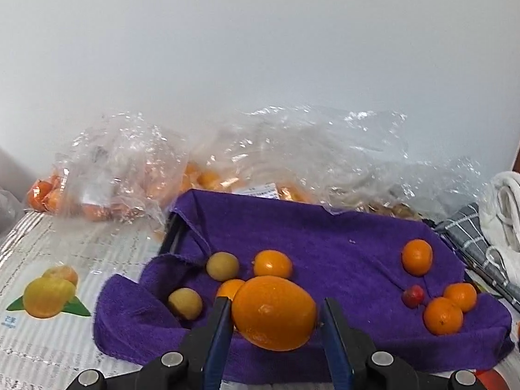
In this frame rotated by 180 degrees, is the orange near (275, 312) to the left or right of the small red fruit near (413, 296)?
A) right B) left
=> A)
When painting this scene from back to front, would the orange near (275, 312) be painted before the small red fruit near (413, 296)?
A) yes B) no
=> B)
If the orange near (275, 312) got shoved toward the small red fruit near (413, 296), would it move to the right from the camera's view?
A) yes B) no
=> A)
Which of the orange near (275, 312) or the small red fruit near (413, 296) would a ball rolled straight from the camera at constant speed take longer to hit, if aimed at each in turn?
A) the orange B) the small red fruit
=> B)
